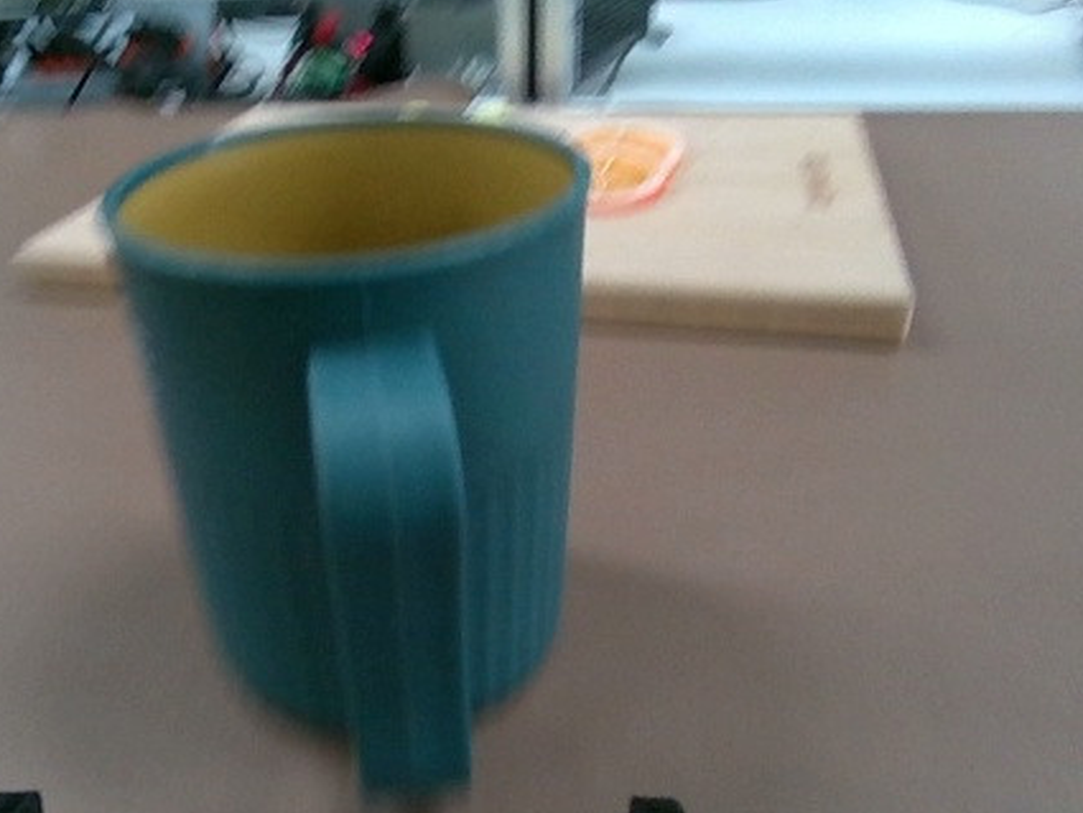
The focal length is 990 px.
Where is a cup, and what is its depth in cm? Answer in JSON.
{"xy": [355, 421], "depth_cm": 12.7}
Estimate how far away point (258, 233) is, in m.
0.195
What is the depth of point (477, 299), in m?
0.138
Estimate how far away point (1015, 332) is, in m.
0.312
